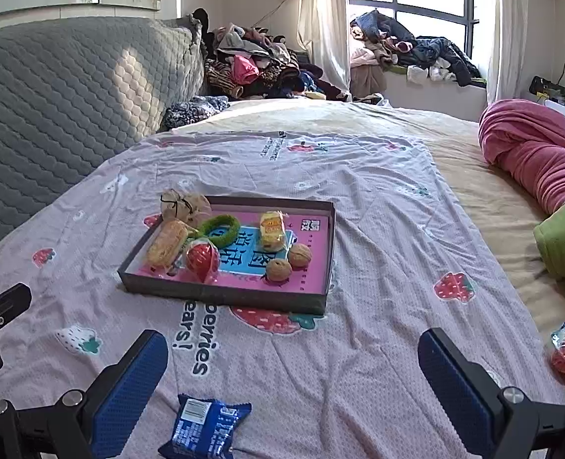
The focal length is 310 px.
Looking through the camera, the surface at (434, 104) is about 2448 mm away.
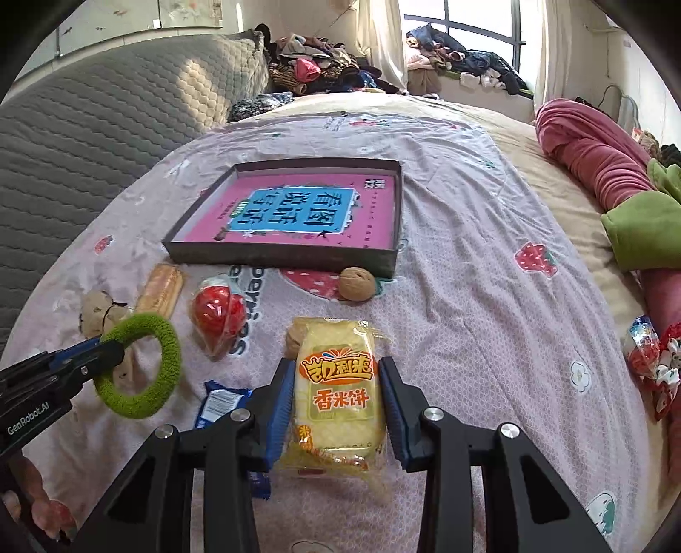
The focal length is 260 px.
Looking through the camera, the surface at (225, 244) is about 270 mm away.
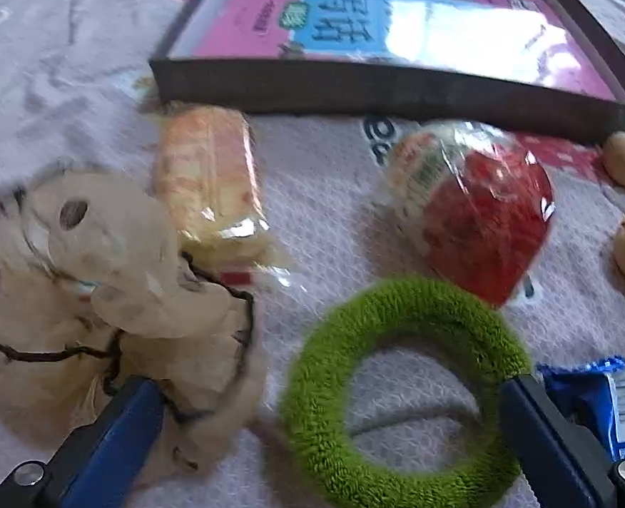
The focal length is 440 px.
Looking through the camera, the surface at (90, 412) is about 113 mm away.
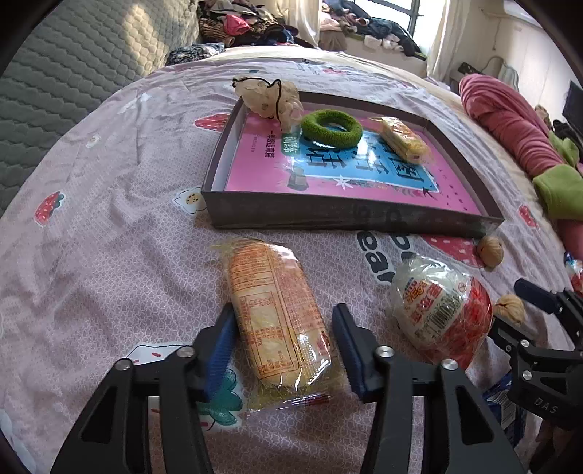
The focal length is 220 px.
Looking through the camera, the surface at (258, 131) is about 241 mm away.
